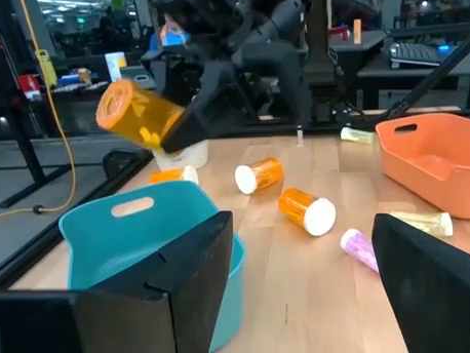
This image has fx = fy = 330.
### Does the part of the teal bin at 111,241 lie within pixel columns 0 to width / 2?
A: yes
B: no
A

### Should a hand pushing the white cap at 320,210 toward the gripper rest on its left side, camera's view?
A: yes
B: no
B

